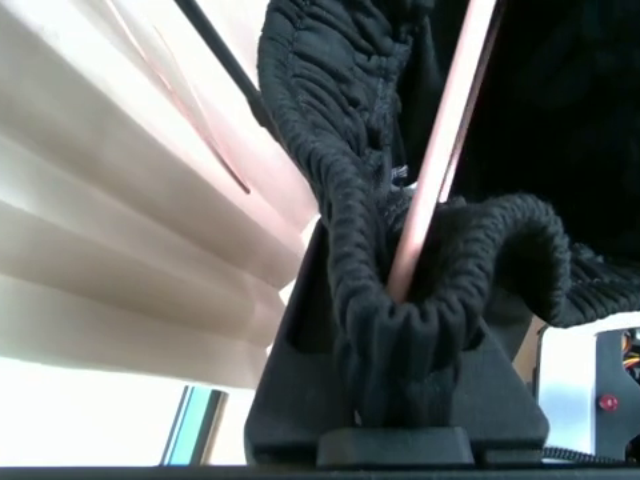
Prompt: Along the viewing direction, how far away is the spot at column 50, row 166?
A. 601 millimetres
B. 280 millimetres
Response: A. 601 millimetres

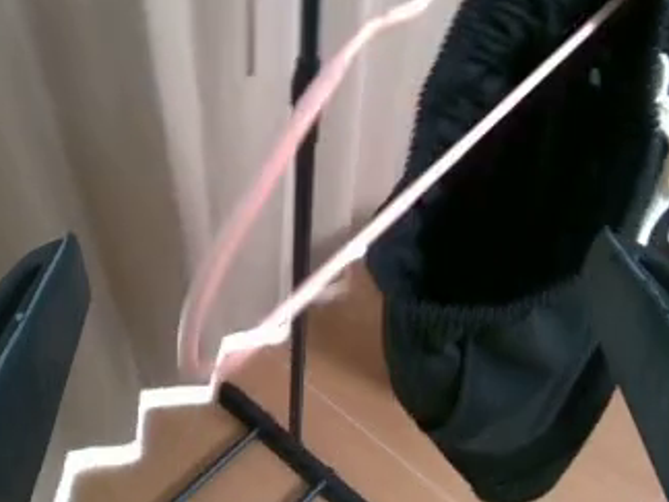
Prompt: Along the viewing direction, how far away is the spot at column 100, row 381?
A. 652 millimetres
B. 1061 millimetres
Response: B. 1061 millimetres

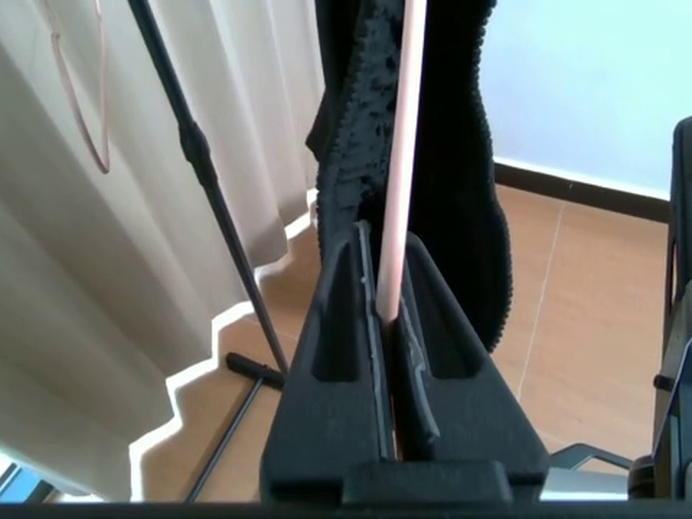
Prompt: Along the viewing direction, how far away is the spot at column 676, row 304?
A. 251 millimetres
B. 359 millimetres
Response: B. 359 millimetres

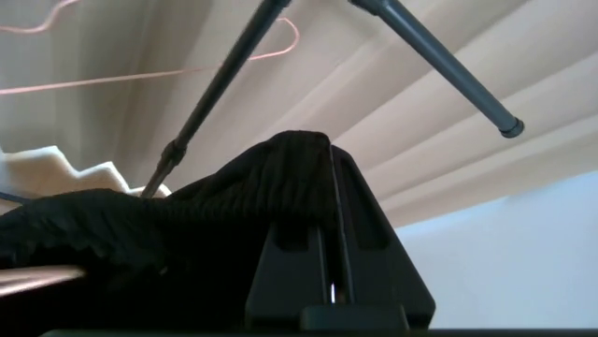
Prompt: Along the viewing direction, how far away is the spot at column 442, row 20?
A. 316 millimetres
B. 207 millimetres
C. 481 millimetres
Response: C. 481 millimetres

